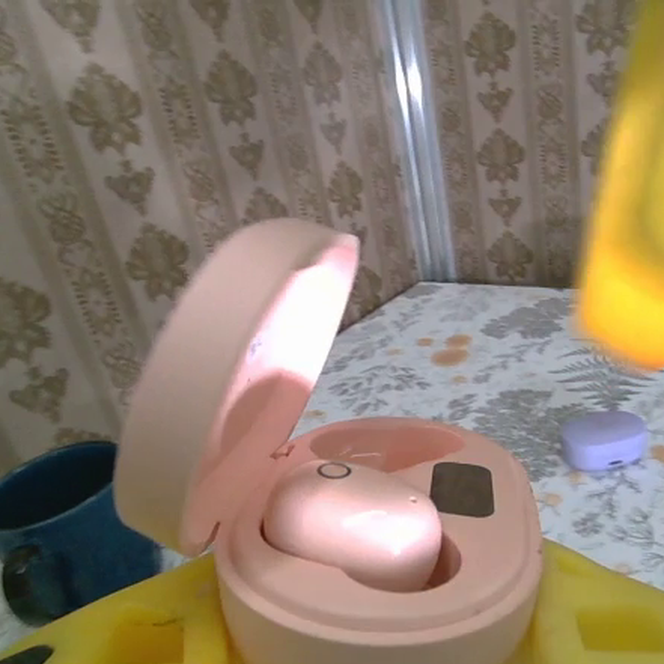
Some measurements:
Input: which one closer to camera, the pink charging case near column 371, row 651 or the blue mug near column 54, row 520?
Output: The pink charging case, I think.
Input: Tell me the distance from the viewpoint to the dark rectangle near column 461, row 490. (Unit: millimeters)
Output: The depth is 78 millimeters.
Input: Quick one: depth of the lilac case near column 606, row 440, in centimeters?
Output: Around 40.1 centimeters.
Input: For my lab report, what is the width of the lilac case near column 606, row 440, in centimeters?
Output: It measures about 5.8 centimeters.
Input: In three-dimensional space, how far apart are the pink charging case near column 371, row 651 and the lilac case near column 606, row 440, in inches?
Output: It's about 15.1 inches.
